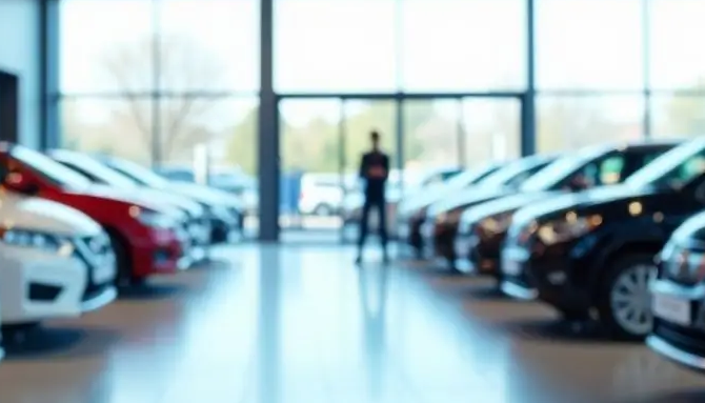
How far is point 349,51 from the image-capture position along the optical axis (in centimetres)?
1972

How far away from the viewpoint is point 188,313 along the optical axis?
9.26m

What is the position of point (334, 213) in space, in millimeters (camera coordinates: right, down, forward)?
(-351, 209, 20013)

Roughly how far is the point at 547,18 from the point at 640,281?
12.8m

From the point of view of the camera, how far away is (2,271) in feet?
21.6

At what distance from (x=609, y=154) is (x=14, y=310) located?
19.3ft

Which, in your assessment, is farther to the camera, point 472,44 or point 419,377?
point 472,44

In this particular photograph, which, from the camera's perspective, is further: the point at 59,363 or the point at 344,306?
the point at 344,306

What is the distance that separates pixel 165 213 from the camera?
1027 centimetres

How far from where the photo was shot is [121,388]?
19.6 ft

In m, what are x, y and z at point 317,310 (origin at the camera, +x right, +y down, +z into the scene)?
(-0.32, 0.96, 9.55)

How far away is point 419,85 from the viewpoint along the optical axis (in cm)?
1984

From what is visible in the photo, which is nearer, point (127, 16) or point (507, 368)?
point (507, 368)

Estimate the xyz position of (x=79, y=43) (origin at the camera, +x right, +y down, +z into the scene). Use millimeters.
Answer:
(-5024, -2901, 19409)

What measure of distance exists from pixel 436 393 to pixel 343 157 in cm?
1405

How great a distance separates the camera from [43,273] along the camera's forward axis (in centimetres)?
666

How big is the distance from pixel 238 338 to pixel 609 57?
1382cm

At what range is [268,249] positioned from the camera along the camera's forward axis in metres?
18.0

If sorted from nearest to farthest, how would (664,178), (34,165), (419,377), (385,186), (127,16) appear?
(419,377) < (664,178) < (34,165) < (385,186) < (127,16)

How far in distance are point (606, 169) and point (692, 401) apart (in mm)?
4625

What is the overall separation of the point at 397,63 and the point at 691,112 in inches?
217

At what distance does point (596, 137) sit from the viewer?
20.1 meters

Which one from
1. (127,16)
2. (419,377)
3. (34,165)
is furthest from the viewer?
(127,16)
